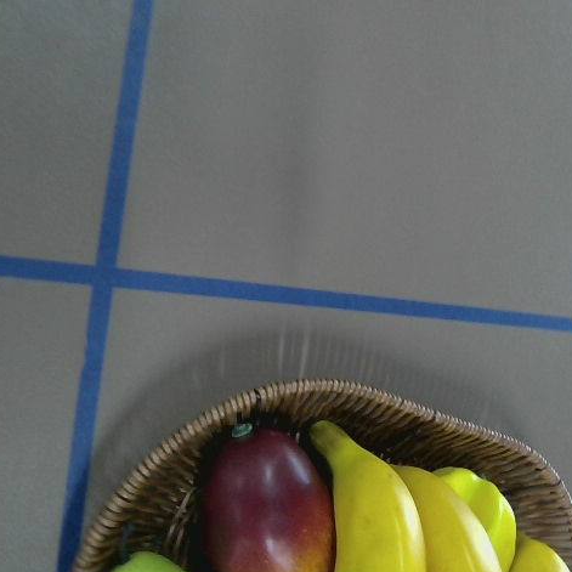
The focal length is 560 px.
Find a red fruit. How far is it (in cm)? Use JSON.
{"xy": [268, 519], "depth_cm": 25.0}
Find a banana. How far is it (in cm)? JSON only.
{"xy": [379, 537], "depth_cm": 24.3}
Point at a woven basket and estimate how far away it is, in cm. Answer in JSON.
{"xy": [154, 500], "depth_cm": 26.7}
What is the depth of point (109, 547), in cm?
25.1
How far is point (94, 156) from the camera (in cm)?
27.2
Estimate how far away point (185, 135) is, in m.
0.288
